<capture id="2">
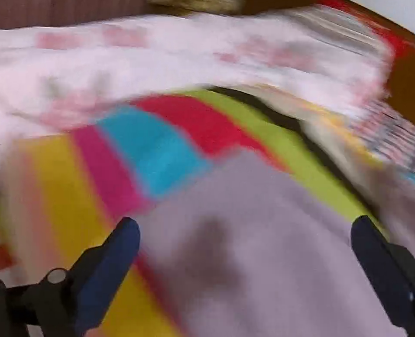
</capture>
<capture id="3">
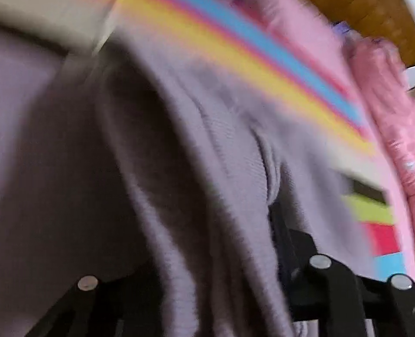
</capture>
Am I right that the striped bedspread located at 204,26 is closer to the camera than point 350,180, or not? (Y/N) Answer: Y
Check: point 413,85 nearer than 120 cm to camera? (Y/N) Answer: N
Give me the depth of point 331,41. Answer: around 116.8 cm
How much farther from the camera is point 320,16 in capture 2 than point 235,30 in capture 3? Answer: 66.5 cm
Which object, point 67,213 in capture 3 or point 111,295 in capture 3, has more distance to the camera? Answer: point 67,213 in capture 3
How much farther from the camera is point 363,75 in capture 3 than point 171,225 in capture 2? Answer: 90.6 cm
